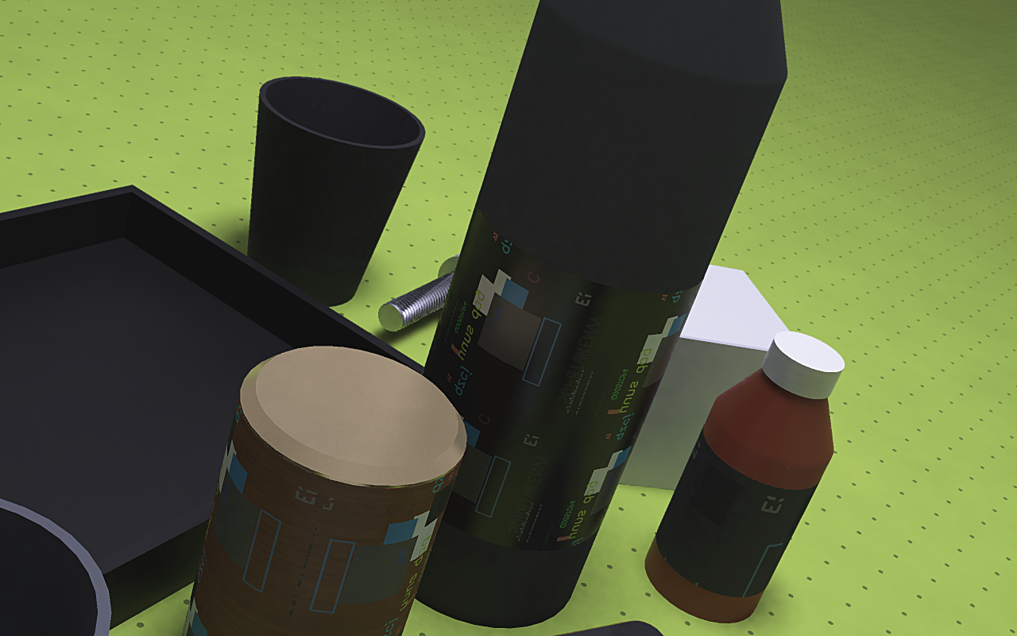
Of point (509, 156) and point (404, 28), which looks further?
point (404, 28)

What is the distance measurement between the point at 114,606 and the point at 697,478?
23.6 centimetres

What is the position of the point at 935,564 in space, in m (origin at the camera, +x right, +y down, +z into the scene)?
(0.215, 0.124, 0.640)

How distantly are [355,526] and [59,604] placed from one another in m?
0.10

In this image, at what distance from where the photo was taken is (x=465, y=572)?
488mm

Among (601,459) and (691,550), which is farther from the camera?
(691,550)

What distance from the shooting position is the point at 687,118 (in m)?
0.40

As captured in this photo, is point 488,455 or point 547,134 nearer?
point 547,134

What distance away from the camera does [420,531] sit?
401 mm

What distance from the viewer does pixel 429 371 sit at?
484 millimetres

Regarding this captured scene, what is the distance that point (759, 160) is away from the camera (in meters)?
1.15

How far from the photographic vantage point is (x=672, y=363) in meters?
0.58

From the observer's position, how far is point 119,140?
787 millimetres

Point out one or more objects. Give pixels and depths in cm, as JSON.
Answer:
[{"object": "can", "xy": [326, 498], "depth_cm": 37.8}, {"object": "bottle", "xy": [748, 483], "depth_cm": 51.3}]

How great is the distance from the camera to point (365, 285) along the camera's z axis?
717 mm

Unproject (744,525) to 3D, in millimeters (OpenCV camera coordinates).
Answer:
(97, 85, 521)

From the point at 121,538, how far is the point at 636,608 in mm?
212

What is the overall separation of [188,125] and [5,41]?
0.490 feet
